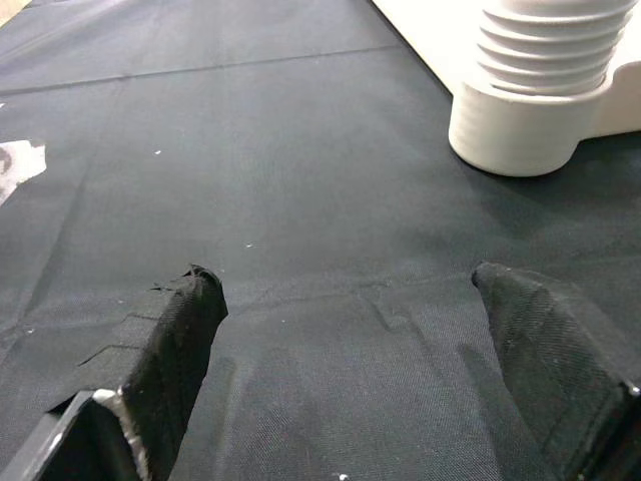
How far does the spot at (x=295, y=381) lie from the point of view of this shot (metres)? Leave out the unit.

0.127

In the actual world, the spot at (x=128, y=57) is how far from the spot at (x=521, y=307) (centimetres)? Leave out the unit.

33.5

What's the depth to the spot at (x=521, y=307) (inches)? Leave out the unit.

3.3

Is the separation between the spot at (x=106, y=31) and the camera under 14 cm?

No.

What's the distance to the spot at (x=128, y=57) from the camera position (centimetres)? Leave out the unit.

31.1

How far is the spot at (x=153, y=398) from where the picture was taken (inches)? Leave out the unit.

2.6

